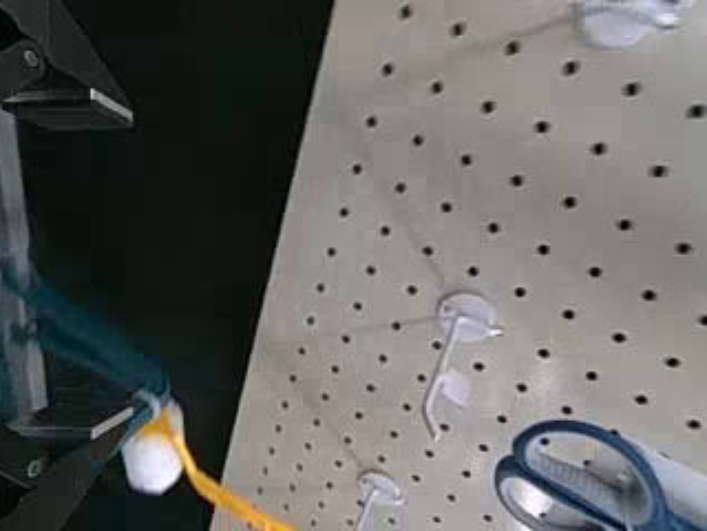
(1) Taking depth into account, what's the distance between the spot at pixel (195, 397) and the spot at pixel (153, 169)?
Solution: 21.1 cm
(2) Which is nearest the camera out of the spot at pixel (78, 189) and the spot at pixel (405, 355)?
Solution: the spot at pixel (405, 355)
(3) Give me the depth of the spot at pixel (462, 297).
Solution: 28.6 cm
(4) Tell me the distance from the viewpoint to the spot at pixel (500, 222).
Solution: 26.4 cm
